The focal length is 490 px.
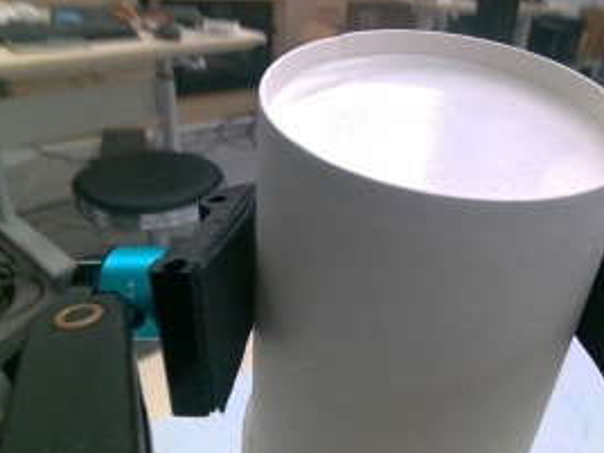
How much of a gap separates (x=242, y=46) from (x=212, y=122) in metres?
1.29

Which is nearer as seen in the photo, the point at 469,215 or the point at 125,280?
the point at 469,215

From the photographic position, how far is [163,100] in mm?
1798

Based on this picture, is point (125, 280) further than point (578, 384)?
No

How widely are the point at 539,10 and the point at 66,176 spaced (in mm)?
2255

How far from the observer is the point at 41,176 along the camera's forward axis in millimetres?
2058

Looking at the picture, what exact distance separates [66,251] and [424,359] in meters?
1.73

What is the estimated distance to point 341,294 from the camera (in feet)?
0.24

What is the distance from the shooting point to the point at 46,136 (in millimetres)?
1639

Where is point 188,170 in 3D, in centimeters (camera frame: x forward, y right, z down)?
(117.7, -26.0, -13.2)

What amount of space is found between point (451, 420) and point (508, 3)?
128.6cm

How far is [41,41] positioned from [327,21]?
1746mm

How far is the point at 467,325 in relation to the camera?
70 mm

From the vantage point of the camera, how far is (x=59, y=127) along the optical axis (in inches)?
65.17

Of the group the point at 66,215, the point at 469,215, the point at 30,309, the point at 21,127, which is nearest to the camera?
the point at 469,215

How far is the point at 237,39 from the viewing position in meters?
1.47

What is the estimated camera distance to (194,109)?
262.8cm

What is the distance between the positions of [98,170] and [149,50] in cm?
34.2

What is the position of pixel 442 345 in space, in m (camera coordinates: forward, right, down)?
(0.072, 0.021, 0.018)

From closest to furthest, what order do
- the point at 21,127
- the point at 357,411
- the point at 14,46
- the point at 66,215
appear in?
the point at 357,411 → the point at 14,46 → the point at 21,127 → the point at 66,215

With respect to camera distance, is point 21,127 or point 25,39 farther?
point 21,127

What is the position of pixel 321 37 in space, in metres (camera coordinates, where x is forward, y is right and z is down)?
(2.415, 0.100, -0.943)

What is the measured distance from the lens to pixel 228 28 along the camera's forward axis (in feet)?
4.95
